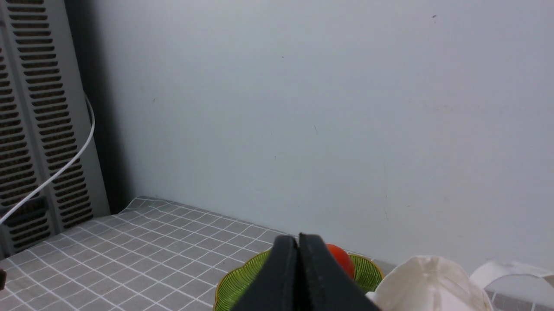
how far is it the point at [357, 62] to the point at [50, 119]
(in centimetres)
72.2 cm
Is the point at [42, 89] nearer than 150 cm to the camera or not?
yep
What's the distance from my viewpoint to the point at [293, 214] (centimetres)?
78.7 cm
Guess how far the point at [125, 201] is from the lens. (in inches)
46.4 in
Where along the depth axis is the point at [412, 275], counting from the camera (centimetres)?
49.9 cm
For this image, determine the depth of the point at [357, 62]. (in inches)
24.0 in
